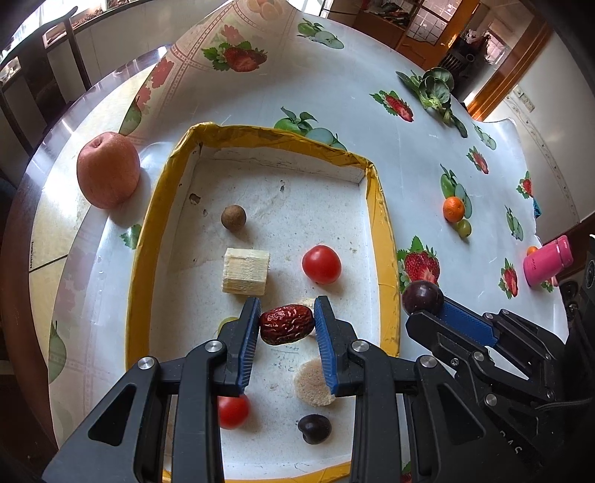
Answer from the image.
Input: If the image were rotated 180 degrees in its own plane, which side of the small brown round fruit at (234, 215) would the small orange at (453, 208) be on, left or right?
Output: left
Input: Measuring each object's horizontal distance from the right edge of the image, which is closer, the small orange at (453, 208) or the pale cut block at (244, 267)?
Output: the small orange
Input: If the lens is focused on the wrinkled red date, should I tell the photographer to turn the focus farther or nearer to sharpen the pale cut block at (244, 267)?
Output: farther
Input: If both were identical tools, which would look larger to this wrist camera, the wrinkled red date or the pale cut block at (244, 267)?
Output: the wrinkled red date
Input: Cropping away the upper part of the picture bit by bit, which of the wrinkled red date or the small brown round fruit at (234, 215) is the last to remain?
Output: the wrinkled red date
